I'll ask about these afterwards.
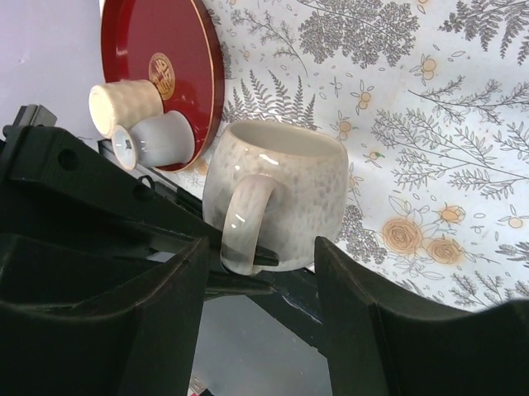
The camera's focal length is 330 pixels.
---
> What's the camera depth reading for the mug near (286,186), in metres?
0.17 m
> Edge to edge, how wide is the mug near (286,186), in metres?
0.09 m
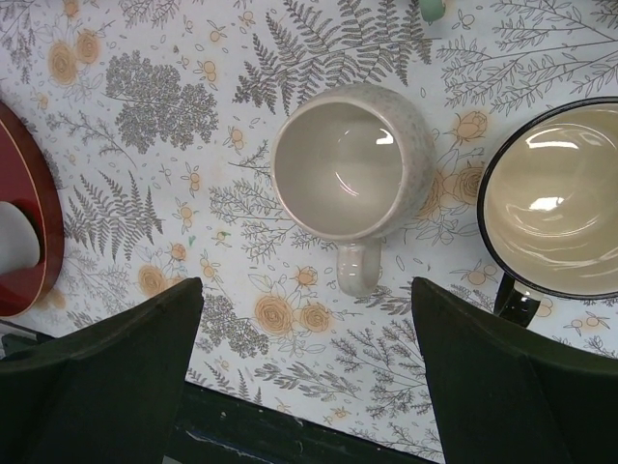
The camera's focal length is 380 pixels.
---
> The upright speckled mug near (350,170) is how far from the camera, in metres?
0.28 m
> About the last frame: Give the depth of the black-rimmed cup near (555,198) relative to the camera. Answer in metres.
0.24 m
